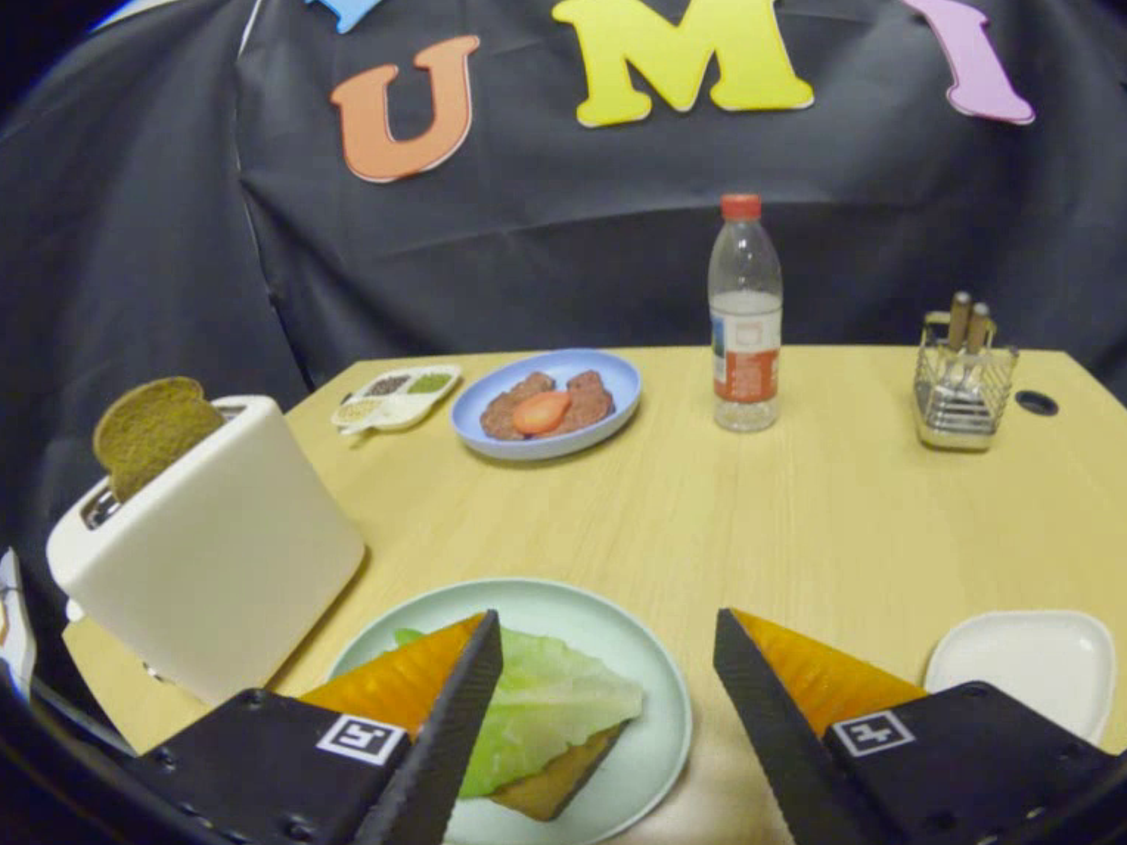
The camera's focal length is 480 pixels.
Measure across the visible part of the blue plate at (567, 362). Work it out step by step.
Real span ≈ 21.2 cm
Edge pixels: (458, 431), (641, 379)
Span in pixels = √((641 - 458)² + (431 - 379)²) = 190 px
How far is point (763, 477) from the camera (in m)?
0.37
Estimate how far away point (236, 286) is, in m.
0.73
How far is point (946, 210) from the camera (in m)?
0.53
